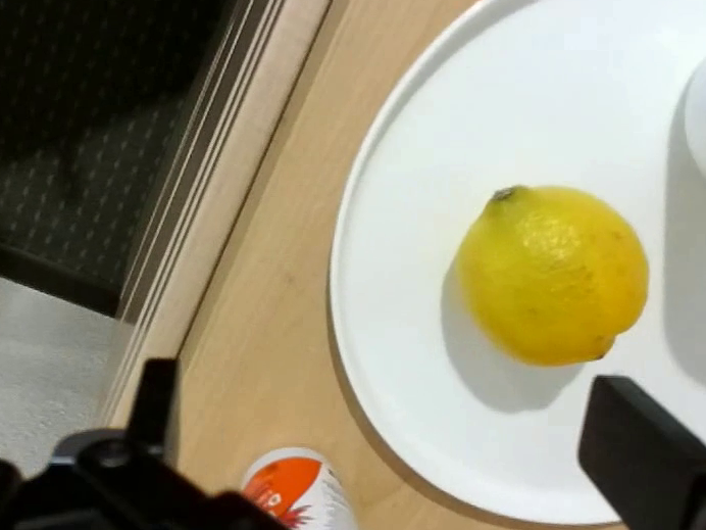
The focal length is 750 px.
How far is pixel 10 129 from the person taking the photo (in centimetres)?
97.1

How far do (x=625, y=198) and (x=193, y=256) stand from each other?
0.642 feet

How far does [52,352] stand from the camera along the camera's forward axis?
0.794 meters

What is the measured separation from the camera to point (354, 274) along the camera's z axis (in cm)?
33.0

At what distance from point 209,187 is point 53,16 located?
28.87 inches

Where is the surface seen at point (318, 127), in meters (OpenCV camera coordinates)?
(-0.015, -0.057, 0.314)

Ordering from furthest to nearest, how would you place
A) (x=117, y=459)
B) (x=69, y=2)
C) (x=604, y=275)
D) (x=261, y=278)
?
(x=69, y=2)
(x=261, y=278)
(x=604, y=275)
(x=117, y=459)

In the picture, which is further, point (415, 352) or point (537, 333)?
point (415, 352)

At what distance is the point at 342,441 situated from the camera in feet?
1.187

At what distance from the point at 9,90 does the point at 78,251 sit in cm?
23.4

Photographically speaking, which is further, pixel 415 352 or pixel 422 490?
pixel 422 490

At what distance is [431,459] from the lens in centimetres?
35.7

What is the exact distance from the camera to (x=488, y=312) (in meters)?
0.305

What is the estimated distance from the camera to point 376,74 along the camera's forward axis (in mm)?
311

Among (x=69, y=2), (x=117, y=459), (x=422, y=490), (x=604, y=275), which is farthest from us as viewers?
(x=69, y=2)

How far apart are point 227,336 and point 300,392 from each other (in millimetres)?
45

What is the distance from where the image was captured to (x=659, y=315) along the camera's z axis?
14.49 inches

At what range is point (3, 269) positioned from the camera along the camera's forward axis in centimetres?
95.4

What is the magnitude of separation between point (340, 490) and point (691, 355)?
0.586ft

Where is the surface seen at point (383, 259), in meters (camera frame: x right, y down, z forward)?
(0.012, -0.002, 0.331)

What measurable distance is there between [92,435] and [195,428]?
0.232 m

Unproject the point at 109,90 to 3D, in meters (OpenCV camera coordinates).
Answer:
(-0.325, -0.234, 0.982)

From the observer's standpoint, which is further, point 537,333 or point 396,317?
point 396,317
